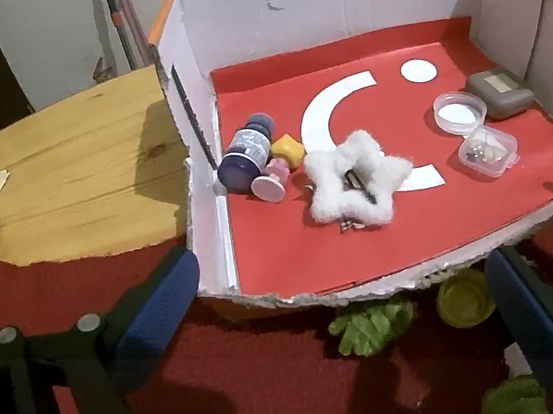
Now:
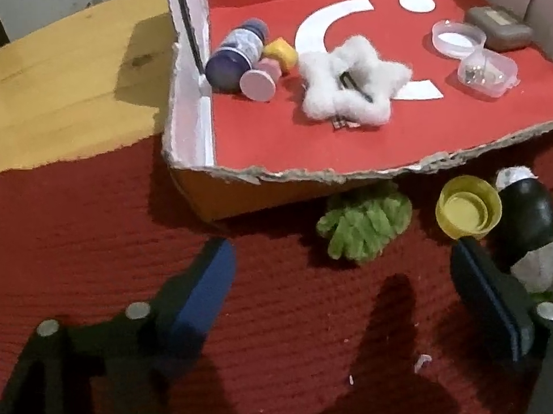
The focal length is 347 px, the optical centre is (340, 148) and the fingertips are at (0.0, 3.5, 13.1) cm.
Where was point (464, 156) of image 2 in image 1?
[455, 268]
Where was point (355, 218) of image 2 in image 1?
[361, 323]
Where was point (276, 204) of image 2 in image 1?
[292, 312]
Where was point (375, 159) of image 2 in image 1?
[379, 262]
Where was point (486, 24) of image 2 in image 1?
[486, 93]
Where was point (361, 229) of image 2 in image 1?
[366, 332]
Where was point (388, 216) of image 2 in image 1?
[390, 320]
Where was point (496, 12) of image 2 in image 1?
[496, 77]
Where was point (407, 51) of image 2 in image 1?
[409, 132]
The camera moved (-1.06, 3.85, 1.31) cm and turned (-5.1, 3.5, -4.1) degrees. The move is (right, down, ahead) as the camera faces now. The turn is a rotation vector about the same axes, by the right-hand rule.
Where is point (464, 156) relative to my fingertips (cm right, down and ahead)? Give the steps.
Match in image 1: (455, 268)
Lens distortion: too large to triangulate
Depth by eye ≈ 12.7 cm
Right of the camera ≈ 4.7 cm
Down from the camera ≈ 0.3 cm
Offset = (right, down, depth) − fingertips = (4.7, 0.3, 12.7) − (0.0, 3.5, 13.1) = (4.7, -3.2, -0.4) cm
Is that point where the fingertips would close? no
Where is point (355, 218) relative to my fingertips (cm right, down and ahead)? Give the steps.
Match in image 1: (361, 323)
Lens distortion: too large to triangulate
Depth by eye ≈ 13.2 cm
Right of the camera = (x − centre x) × depth / focal length = (355 − 340) × 13.2 / 347 = 0.6 cm
Down from the camera = (y − centre y) × depth / focal length = (218 − 148) × 13.2 / 347 = 2.7 cm
Offset = (right, down, depth) − fingertips = (0.6, 2.7, 13.2) − (0.0, 3.5, 13.1) = (0.6, -0.8, 0.1) cm
Is that point where the fingertips would close? yes
